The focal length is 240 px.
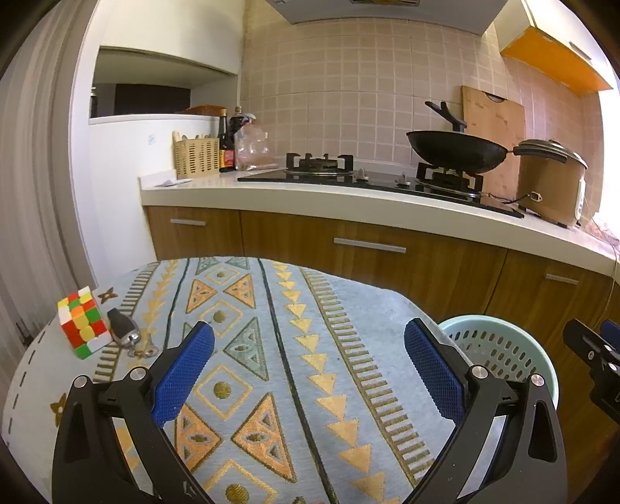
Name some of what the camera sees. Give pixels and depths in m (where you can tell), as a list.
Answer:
- cube (82, 326)
- patterned bench (271, 349): 0.232 m

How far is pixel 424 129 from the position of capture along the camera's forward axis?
0.77 metres

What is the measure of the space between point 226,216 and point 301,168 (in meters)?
0.28

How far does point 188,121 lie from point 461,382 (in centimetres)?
98.9

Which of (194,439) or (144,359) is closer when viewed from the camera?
(194,439)

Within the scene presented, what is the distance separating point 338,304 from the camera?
0.994 ft

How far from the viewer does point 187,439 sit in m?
0.13

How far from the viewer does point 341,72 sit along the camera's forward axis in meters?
0.77

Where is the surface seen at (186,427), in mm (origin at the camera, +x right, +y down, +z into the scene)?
(-102, 142, 140)

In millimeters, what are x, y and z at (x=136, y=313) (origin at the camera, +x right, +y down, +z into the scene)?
(-227, 74, 246)

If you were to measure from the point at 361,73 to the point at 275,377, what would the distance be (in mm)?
1052

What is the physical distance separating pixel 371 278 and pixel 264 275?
238mm

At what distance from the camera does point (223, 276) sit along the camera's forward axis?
35.0cm

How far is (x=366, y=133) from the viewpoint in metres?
0.86

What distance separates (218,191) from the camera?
506mm

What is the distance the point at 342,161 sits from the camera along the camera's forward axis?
71.5 cm

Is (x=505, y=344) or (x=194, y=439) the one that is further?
(x=505, y=344)

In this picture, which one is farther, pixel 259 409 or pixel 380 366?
pixel 380 366
